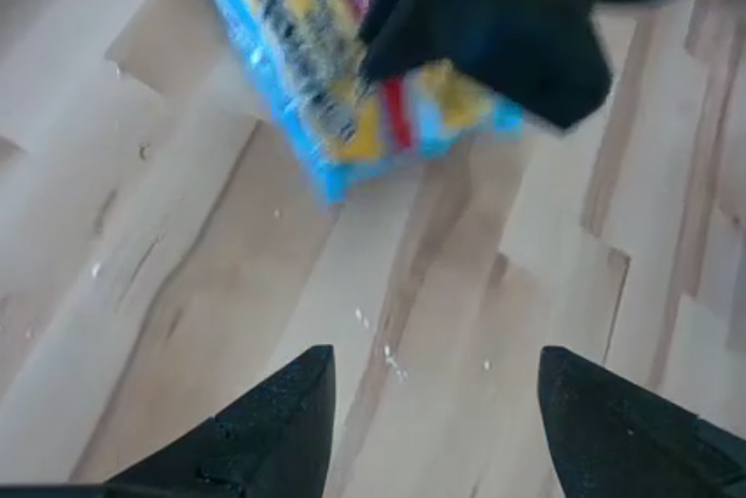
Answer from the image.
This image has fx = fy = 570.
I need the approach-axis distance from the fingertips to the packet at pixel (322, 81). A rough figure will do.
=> 7 inches
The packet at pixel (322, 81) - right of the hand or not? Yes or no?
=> no
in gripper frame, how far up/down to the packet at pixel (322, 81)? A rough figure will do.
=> 2 inches up
